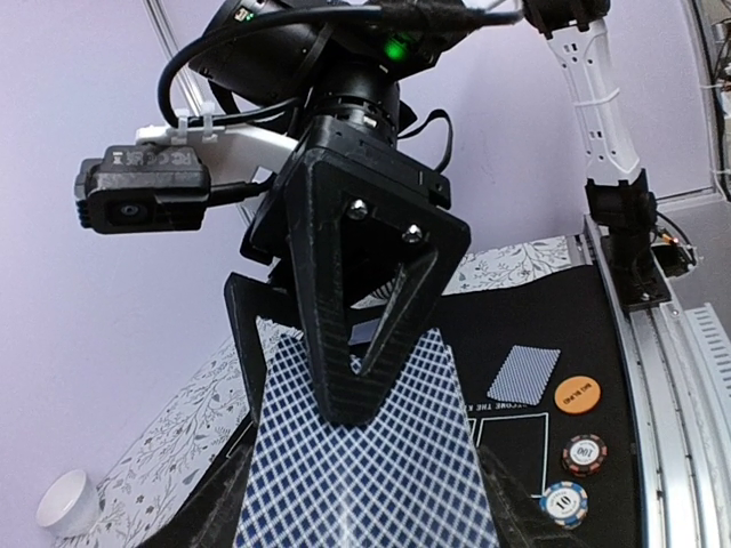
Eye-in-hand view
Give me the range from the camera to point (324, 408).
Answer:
9.9 centimeters.
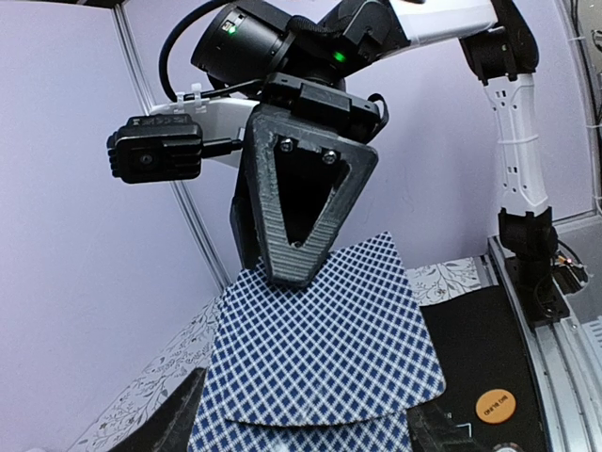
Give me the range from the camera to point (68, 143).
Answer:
57.3 centimeters.
